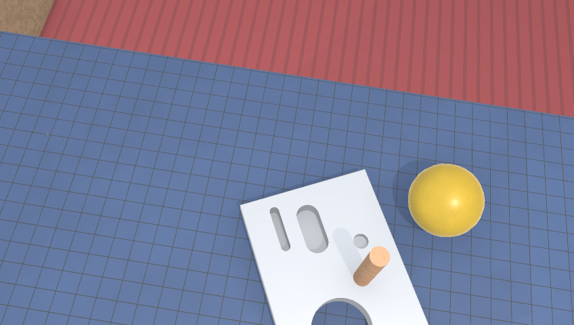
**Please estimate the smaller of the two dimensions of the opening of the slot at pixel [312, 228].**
1.8 cm

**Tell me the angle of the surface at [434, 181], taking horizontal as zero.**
36°

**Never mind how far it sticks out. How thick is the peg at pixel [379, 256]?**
1.3 cm

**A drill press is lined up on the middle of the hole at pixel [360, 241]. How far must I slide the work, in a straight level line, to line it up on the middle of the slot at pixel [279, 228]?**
6.3 cm

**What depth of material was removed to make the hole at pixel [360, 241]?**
0.6 cm

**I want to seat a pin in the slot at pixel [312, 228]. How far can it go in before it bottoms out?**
1.4 cm

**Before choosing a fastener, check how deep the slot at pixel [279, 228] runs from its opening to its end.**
1.4 cm

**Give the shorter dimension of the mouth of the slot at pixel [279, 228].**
0.7 cm

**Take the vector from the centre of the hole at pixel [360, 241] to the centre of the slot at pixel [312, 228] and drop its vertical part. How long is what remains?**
3.8 cm

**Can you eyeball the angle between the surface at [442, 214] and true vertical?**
41°

